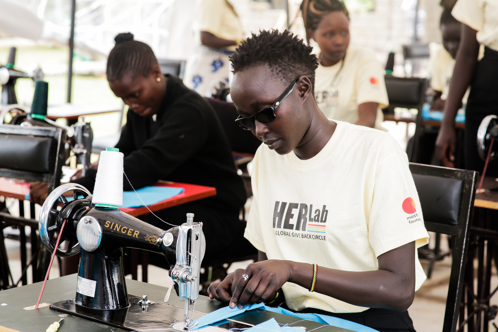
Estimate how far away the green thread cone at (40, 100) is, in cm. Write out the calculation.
Edges: (44, 81), (37, 118)
Real span ≈ 12.1 cm
Span in pixels = √((44 - 37)² + (118 - 81)²) = 38 px
Focal length ≈ 1160 px
Distance from the camera = focal length × real span / span in pixels = 1160 × 12.1 / 38 = 369.4 cm
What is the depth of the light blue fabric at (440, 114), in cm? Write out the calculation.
Edges: (422, 111), (465, 115)
Real span ≈ 25.0 cm
Span in pixels = √((465 - 422)² + (115 - 111)²) = 43 px
Distance from the camera = focal length × real span / span in pixels = 1160 × 25.0 / 43 = 674.4 cm
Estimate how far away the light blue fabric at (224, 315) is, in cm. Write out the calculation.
Edges: (193, 327), (264, 303)
Real span ≈ 14.6 cm
Span in pixels = √((264 - 193)² + (327 - 303)²) = 75 px
Distance from the camera = focal length × real span / span in pixels = 1160 × 14.6 / 75 = 225.8 cm
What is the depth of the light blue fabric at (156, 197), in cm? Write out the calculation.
Edges: (122, 200), (184, 189)
Real span ≈ 17.1 cm
Span in pixels = √((184 - 122)² + (200 - 189)²) = 63 px
Distance from the camera = focal length × real span / span in pixels = 1160 × 17.1 / 63 = 314.9 cm
